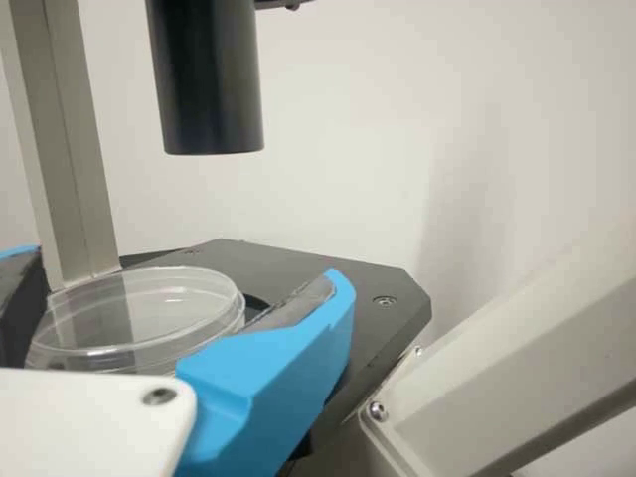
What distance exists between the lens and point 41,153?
254 mm

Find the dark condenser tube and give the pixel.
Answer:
(204,74)

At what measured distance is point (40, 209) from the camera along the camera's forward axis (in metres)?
0.261

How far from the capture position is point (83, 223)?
27.5 centimetres

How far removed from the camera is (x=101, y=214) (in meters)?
0.283

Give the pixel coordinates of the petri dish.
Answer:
[134,318]

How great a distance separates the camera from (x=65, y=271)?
0.268 m

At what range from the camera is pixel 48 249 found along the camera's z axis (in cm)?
26.6
